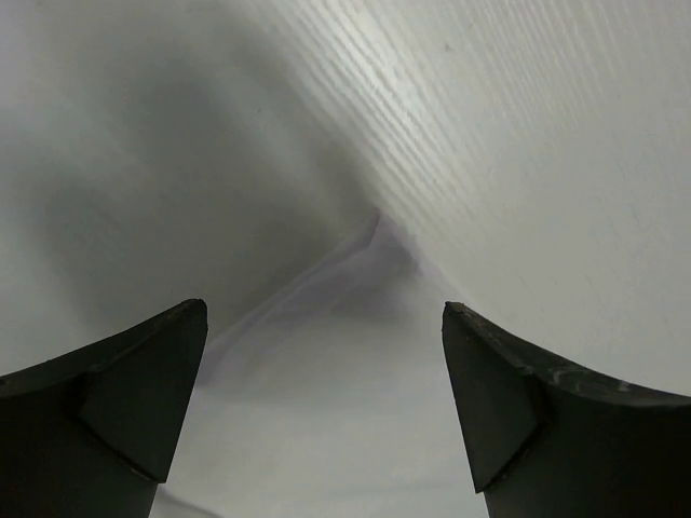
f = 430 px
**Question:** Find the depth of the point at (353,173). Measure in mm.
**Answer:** Approximately 161 millimeters

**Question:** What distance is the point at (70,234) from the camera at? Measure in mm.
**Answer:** Approximately 156 millimeters

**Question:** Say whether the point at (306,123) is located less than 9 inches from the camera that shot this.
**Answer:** Yes

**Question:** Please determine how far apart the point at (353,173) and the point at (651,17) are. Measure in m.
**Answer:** Approximately 0.122 meters

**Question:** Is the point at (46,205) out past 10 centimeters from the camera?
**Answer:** Yes

